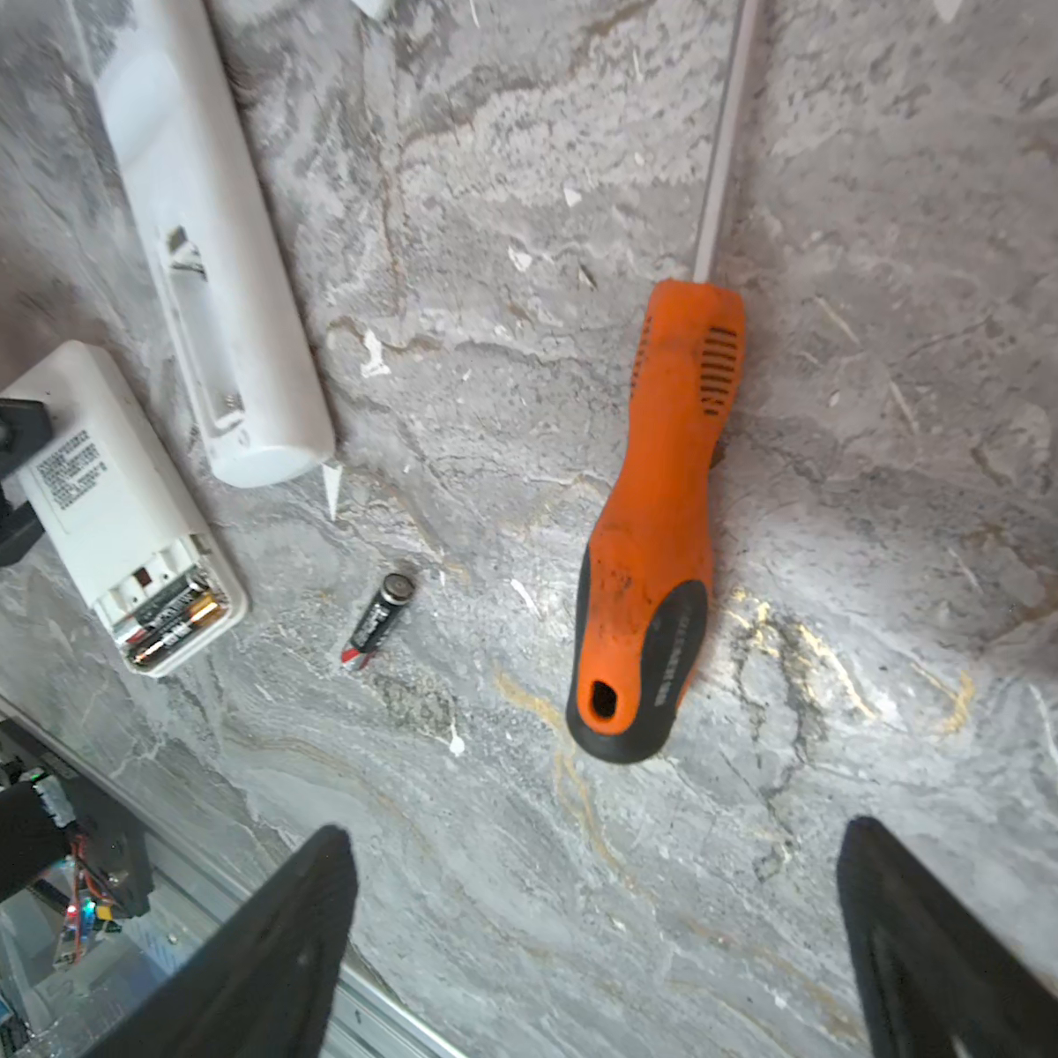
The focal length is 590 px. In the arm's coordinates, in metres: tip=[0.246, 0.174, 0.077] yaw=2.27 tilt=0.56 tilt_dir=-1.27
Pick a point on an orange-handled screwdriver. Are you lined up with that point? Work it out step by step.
Orange-handled screwdriver: pixel (654, 523)
Going straight down, the gripper lands at: (688, 707)
Error right in the picture ≈ -0.008 m
Error up in the picture ≈ 0.040 m
Picture right, in the arm's axes = (cos(yaw), sin(yaw)) = (cos(2.27), sin(2.27)) = (-0.644, 0.765)
Picture up, in the arm's axes = (-sin(yaw), cos(yaw)) = (-0.765, -0.644)
Move = error right × picture right + error up × picture up = -0.008 × (-0.644, 0.765) + 0.040 × (-0.765, -0.644) = (-0.025, -0.032) m
Target = tip + move = (0.246, 0.174) + (-0.025, -0.032) = (0.221, 0.142) m
Length of the move = √((-0.025)² + (-0.032)²) = 0.041 m
Lined up (within 0.02 m)? 0.041 ≥ 0.02, so no
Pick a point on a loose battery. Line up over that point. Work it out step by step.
Loose battery: pixel (379, 622)
Going straight down, the gripper lands at: (688, 707)
Error right in the picture ≈ -0.110 m
Error up in the picture ≈ -0.008 m, ignoring height (the point only appears above the landing spot because of the viewpoint)
Picture right, in the arm's axes = (cos(yaw), sin(yaw)) = (cos(2.27), sin(2.27)) = (-0.644, 0.765)
Picture up, in the arm's axes = (-sin(yaw), cos(yaw)) = (-0.765, -0.644)
Move = error right × picture right + error up × picture up = -0.110 × (-0.644, 0.765) + (-0.008) × (-0.765, -0.644) = (0.077, -0.079) m
Target = tip + move = (0.246, 0.174) + (0.077, -0.079) = (0.323, 0.095) m
Length of the move = √(0.077² + (-0.079)²) = 0.110 m
Lined up to begin with (within 0.02 m)? 0.110 ≥ 0.02, so no
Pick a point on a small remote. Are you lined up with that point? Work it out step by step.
Small remote: pixel (121, 512)
Going straight down, the gripper lands at: (688, 707)
Error right in the picture ≈ -0.241 m
Error up in the picture ≈ 0.013 m
Picture right, in the arm's axes = (cos(yaw), sin(yaw)) = (cos(2.27), sin(2.27)) = (-0.644, 0.765)
Picture up, in the arm's axes = (-sin(yaw), cos(yaw)) = (-0.765, -0.644)
Move = error right × picture right + error up × picture up = -0.241 × (-0.644, 0.765) + 0.013 × (-0.765, -0.644) = (0.145, -0.193) m
Target = tip + move = (0.246, 0.174) + (0.145, -0.193) = (0.391, -0.019) m
Length of the move = √(0.145² + (-0.193)²) = 0.241 m
Lined up (within 0.02 m)? 0.241 ≥ 0.02, so no
